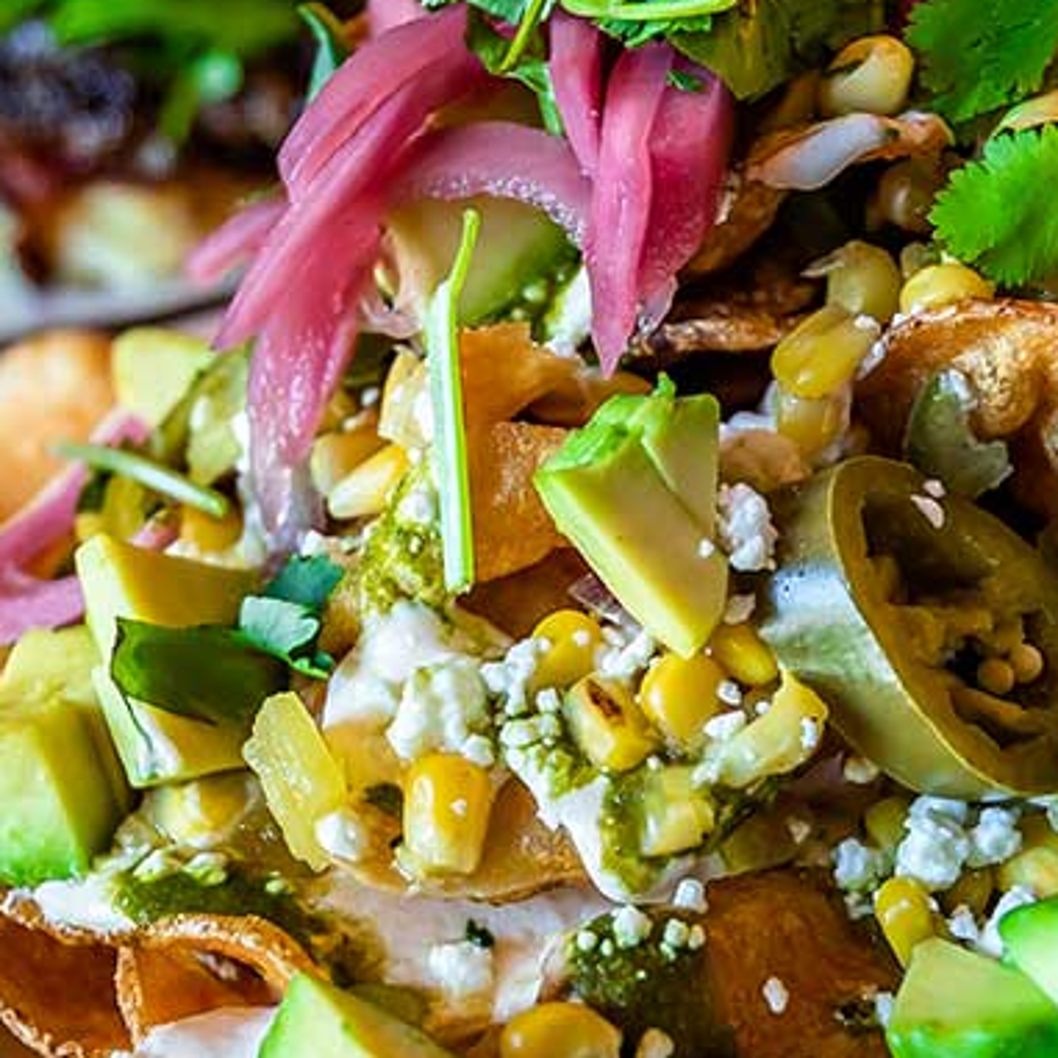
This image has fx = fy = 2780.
The picture puts the nachos at (x=870, y=720) at a depth of 27 cm.
The scene depth at the spot at (x=884, y=195) is 30 cm.
The 3D distance between the nachos at (x=870, y=720) and the sliced red onion at (x=623, y=195) comes to 6 cm.
From the viewpoint of this photo, the sliced red onion at (x=623, y=195) is 28 cm away.
